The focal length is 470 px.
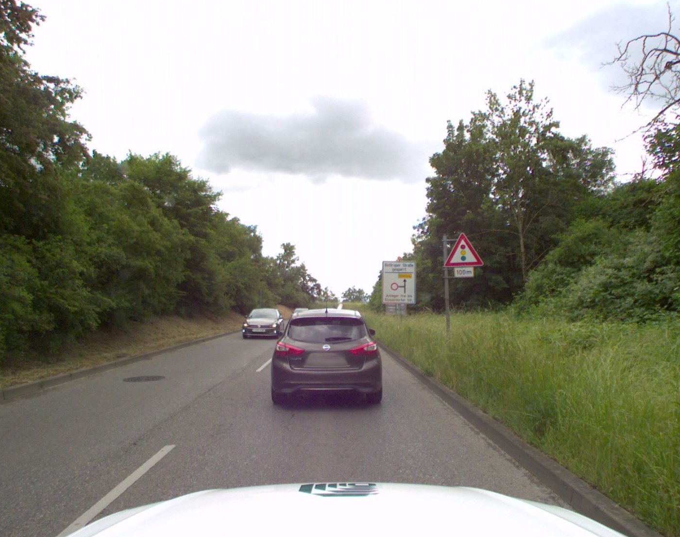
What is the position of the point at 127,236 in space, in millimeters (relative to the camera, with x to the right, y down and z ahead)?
(-6736, -976, 14842)

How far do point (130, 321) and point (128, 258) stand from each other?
538 centimetres

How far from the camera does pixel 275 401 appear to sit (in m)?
7.37

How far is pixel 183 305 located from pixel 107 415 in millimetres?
21028

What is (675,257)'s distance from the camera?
45.1 ft

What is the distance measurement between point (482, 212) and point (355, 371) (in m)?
26.1

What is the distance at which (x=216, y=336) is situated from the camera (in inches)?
854

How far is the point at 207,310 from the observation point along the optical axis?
3265 centimetres

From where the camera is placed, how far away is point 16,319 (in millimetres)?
10058

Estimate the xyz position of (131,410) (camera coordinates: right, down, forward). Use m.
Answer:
(-3.09, 2.08, 6.77)

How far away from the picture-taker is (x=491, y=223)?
32.1 m

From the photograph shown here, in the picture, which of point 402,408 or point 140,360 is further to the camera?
point 140,360

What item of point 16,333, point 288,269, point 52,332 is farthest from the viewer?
point 288,269

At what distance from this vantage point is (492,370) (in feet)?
21.1

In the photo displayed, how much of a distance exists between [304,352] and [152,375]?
5384 millimetres

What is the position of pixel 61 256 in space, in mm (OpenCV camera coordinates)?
(-6820, -266, 11444)

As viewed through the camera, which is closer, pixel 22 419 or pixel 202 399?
pixel 22 419

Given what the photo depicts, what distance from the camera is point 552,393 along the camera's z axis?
15.8 ft

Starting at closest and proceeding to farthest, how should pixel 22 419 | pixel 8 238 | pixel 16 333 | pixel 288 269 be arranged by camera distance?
1. pixel 22 419
2. pixel 16 333
3. pixel 8 238
4. pixel 288 269

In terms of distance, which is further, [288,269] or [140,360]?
[288,269]

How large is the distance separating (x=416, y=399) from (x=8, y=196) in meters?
10.7

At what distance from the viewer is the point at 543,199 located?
30.3 m

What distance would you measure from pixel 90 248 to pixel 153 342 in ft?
18.2
